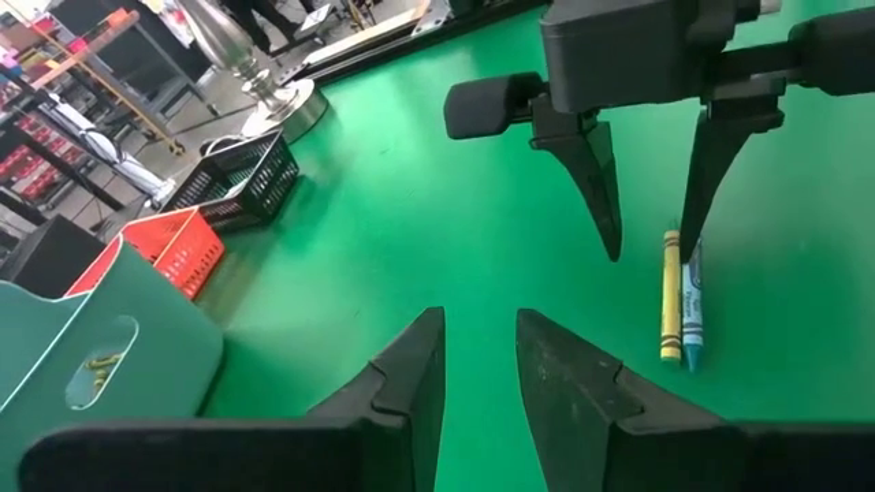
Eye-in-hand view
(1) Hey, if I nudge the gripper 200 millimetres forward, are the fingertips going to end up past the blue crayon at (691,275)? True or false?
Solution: true
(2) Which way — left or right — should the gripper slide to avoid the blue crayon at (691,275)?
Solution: left
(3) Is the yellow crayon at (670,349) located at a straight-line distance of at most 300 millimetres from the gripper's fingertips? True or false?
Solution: true
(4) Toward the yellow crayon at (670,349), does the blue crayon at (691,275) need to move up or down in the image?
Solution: down
